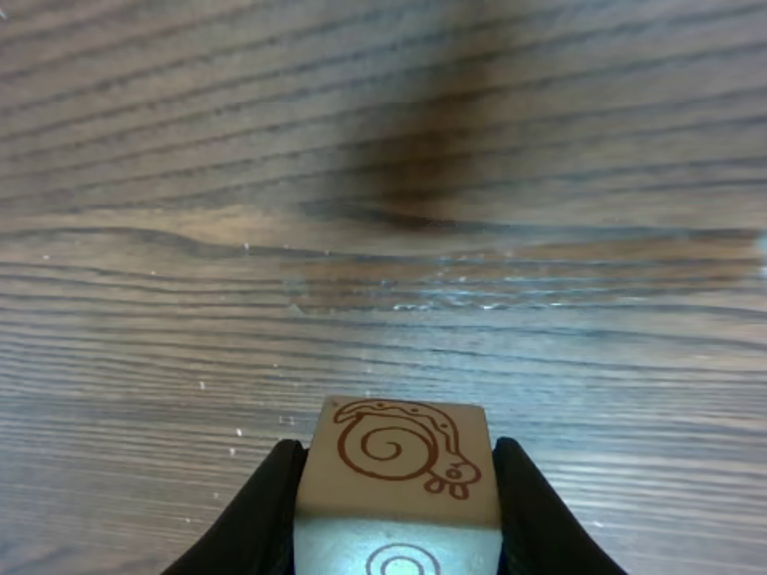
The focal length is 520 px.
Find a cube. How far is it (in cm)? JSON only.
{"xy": [398, 495], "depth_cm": 7.6}
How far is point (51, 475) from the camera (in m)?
0.221
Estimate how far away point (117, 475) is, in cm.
21.3
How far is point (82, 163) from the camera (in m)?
0.150
